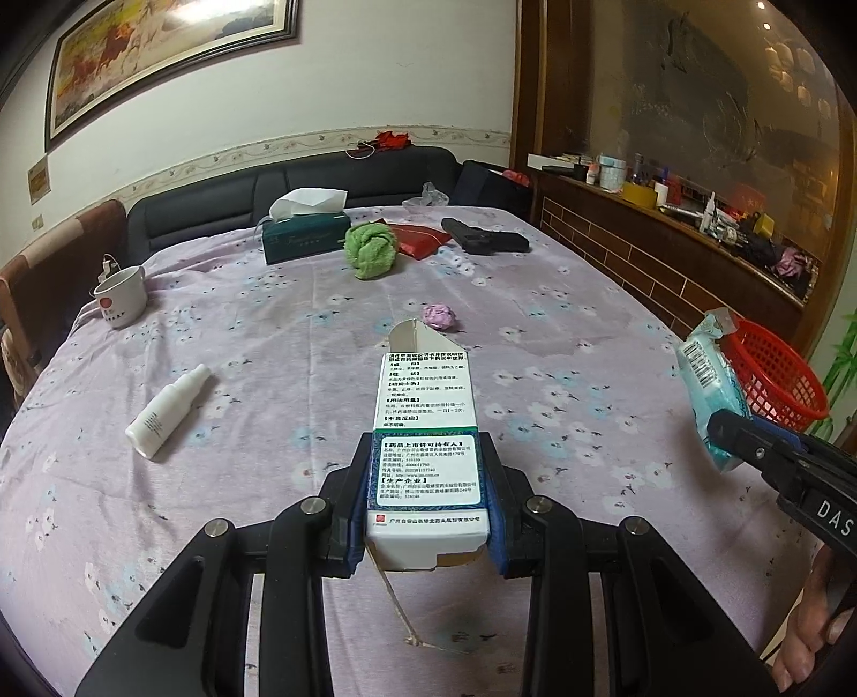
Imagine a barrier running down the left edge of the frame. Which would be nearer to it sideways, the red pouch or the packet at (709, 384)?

the red pouch

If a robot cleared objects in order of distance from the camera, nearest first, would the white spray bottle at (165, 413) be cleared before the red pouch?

yes

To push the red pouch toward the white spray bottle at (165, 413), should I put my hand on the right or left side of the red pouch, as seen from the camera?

right

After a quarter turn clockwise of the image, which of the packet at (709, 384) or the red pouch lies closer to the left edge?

the packet

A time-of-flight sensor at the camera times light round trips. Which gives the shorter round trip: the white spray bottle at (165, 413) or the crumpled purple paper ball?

the white spray bottle

